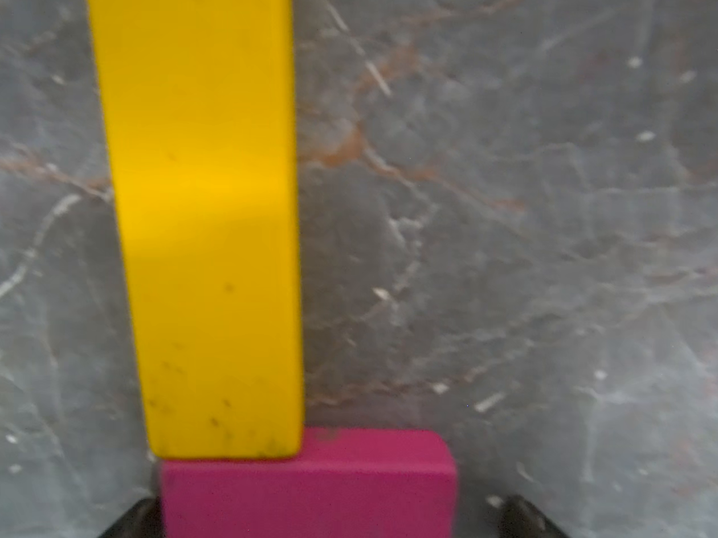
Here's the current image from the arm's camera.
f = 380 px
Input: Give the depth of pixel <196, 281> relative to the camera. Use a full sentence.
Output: Pixel <196, 281> has a depth from the camera of 2.6 in.
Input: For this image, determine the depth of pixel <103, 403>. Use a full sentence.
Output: The distance between the camera and pixel <103, 403> comes out to 3.3 in.
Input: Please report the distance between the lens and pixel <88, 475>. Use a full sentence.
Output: Relative to the camera, pixel <88, 475> sits at a depth of 3.4 in.
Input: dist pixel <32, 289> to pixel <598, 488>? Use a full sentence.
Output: The segment joining pixel <32, 289> and pixel <598, 488> has a length of 5.4 in.
